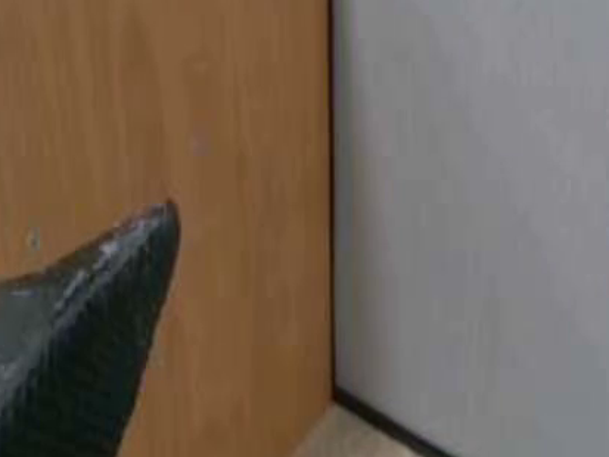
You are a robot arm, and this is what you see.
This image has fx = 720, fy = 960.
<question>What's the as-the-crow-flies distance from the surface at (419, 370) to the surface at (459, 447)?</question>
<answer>Around 6.7 cm.</answer>
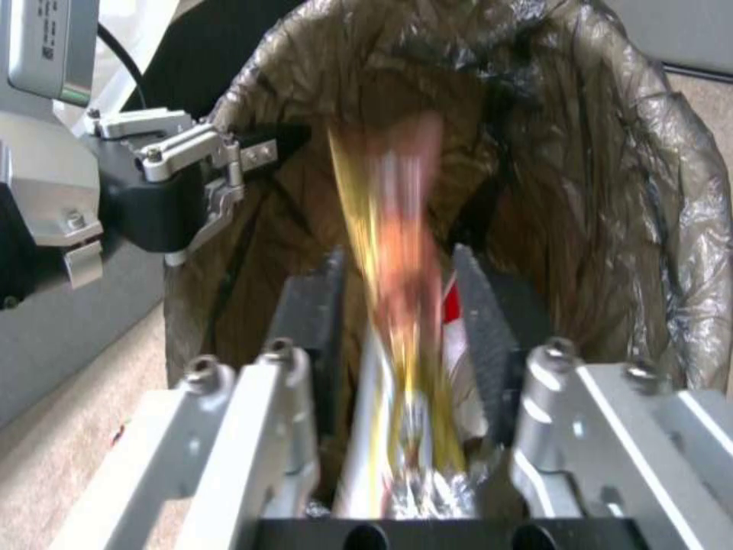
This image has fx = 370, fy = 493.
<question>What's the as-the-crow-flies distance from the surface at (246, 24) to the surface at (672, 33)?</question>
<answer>Around 85.8 cm.</answer>
